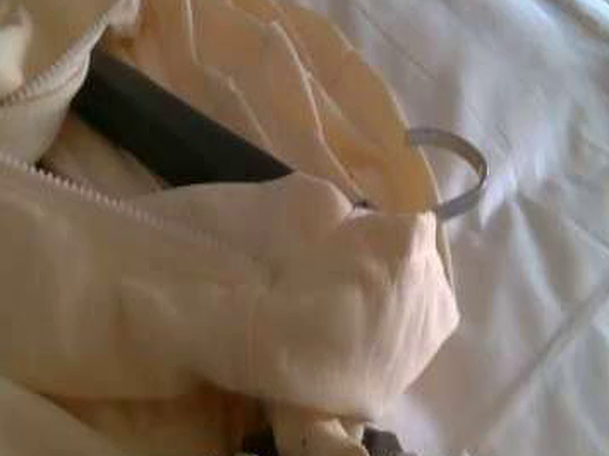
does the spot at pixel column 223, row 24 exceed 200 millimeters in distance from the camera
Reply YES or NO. YES.
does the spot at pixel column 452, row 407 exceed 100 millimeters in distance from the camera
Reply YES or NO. YES.
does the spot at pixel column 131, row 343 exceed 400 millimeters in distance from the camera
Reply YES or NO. NO.
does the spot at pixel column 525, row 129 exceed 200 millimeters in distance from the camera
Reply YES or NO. YES.
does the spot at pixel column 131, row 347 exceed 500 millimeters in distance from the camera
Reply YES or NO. NO.
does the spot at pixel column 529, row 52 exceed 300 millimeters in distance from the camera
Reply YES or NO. YES.
